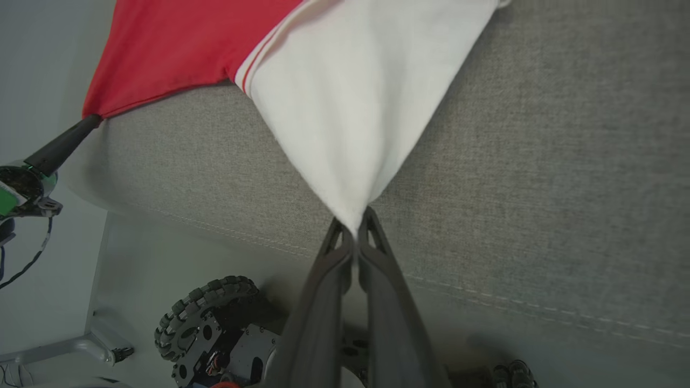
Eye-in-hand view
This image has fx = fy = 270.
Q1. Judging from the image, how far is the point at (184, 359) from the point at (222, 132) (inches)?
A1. 16.2 in

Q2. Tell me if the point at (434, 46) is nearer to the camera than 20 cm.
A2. yes

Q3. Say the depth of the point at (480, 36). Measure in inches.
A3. 4.2 in

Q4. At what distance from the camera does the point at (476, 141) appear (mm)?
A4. 110 mm

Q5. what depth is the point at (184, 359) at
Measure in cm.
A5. 41.4 cm

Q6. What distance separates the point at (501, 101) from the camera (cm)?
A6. 10.4 cm

